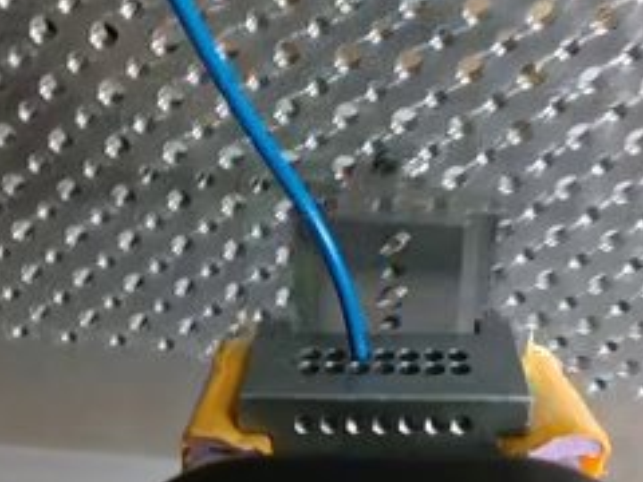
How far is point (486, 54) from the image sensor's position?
0.262 meters

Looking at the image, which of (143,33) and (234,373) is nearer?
(234,373)

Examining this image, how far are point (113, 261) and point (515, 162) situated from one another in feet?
0.525

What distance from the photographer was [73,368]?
13.97 inches

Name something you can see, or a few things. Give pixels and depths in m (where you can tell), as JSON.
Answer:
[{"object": "blue cable", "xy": [245, 113]}, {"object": "connector", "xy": [384, 376], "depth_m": 0.116}]

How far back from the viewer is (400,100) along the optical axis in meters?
0.274

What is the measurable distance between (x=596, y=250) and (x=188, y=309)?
0.531 feet

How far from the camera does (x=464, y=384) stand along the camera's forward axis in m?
0.113

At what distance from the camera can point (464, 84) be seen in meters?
0.268

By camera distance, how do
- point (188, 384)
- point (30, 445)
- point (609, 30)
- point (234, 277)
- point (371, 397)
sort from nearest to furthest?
point (371, 397), point (609, 30), point (234, 277), point (188, 384), point (30, 445)

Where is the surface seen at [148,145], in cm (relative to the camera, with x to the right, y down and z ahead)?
(-6.1, -3.4, 29.3)

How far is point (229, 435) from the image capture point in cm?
11.5

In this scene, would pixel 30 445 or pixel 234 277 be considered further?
pixel 30 445

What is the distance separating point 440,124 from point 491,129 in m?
0.018

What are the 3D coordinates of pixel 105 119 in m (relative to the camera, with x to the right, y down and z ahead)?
(-0.075, -0.043, 0.290)

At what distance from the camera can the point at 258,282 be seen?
1.048ft

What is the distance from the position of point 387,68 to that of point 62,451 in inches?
9.42

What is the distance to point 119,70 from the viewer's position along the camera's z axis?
28.0cm
